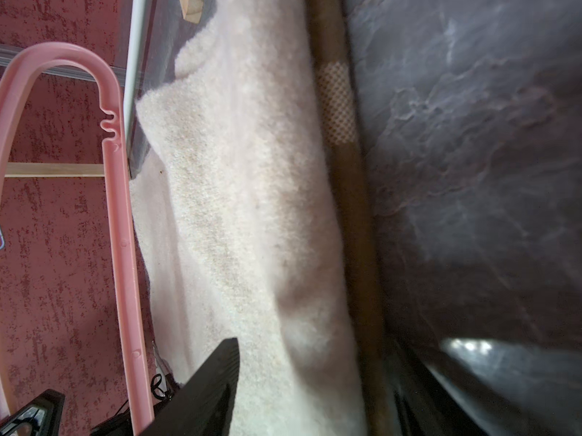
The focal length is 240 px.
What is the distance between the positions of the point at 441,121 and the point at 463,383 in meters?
0.085

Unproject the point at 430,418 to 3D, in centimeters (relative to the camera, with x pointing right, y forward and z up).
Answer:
(3.5, 6.0, -4.7)

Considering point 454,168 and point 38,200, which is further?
point 38,200

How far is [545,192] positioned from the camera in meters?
0.060

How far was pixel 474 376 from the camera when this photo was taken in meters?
0.080

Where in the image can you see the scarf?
(245, 189)

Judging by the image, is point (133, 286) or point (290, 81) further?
point (133, 286)

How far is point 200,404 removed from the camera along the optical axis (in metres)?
0.068

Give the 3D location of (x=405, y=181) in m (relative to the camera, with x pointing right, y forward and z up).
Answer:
(0.044, 0.090, 0.013)

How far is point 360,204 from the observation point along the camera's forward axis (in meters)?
0.098

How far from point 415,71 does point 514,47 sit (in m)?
0.027

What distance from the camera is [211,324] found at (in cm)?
18.3

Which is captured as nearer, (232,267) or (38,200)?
(232,267)

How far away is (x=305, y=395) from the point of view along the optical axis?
0.089 meters

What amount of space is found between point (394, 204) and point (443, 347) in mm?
52

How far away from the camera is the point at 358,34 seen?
9.8 cm

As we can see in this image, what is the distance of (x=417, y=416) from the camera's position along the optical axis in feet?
0.222

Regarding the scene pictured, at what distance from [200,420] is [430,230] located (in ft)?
0.293
